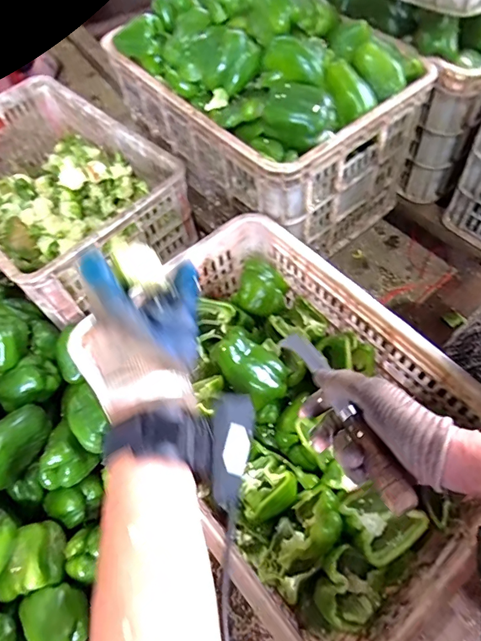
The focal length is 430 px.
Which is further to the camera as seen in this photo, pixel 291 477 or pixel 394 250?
pixel 394 250

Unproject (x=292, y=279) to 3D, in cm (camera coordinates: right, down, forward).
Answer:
(8.7, -6.8, 71.4)

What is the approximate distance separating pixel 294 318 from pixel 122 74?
53.8cm

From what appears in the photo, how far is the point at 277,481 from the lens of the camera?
0.559 meters

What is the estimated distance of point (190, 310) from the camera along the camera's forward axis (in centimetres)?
39.3

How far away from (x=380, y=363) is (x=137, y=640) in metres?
0.513

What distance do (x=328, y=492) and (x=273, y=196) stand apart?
0.405 meters

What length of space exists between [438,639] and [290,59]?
33.09 inches

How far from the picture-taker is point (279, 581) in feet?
1.772

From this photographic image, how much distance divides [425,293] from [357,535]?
0.560 meters

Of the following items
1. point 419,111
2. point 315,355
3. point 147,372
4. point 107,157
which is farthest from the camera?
point 107,157

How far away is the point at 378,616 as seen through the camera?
50.4 cm

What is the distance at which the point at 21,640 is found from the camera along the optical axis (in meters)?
0.609

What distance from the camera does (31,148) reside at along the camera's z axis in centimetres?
104.4

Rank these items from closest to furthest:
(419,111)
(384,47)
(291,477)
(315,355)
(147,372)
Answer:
(147,372)
(315,355)
(291,477)
(384,47)
(419,111)

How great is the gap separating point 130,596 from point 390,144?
27.95 inches

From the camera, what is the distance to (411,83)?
0.634m

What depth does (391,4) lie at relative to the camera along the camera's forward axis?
68.7cm

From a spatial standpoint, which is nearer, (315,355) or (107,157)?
(315,355)

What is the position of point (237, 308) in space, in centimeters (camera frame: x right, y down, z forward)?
(-0.4, -2.0, 71.3)

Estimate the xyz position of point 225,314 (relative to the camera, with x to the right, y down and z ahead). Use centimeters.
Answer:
(-2.5, -1.0, 70.6)

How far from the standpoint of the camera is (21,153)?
1.038m

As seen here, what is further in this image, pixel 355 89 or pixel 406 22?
pixel 406 22
